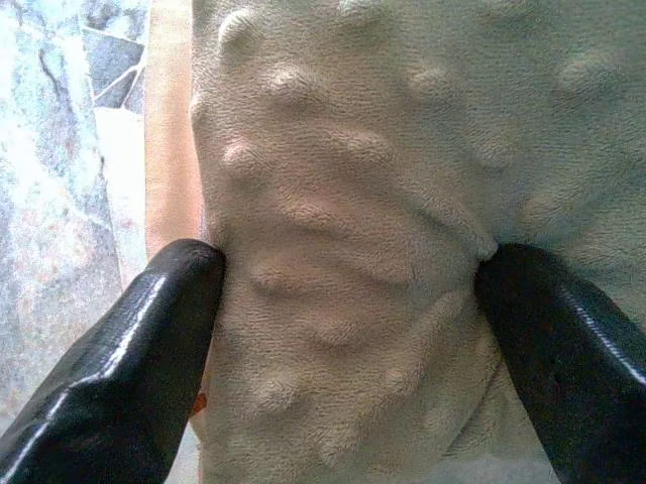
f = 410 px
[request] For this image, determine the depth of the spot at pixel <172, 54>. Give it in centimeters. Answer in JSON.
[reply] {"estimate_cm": 11.4}
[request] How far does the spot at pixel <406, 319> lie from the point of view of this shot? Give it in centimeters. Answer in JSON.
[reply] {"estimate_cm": 8.8}
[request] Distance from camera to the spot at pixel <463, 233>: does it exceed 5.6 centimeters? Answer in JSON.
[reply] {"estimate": true}
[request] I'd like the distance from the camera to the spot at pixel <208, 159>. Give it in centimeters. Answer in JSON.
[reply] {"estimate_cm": 9.1}
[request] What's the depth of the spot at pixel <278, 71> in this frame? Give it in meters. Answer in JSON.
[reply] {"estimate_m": 0.079}
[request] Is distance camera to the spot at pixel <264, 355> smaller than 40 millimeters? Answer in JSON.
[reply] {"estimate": false}
